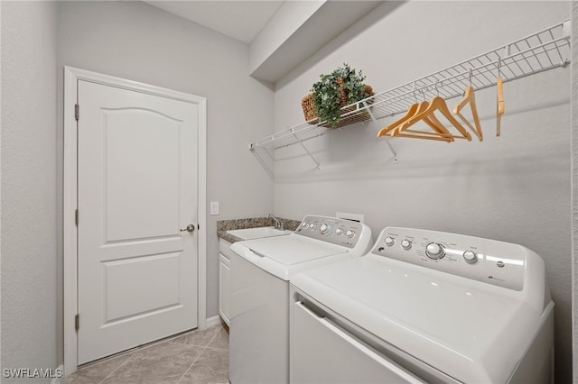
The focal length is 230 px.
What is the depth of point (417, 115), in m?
0.862
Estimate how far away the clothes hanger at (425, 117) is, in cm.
81.7
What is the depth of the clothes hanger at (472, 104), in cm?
76.2
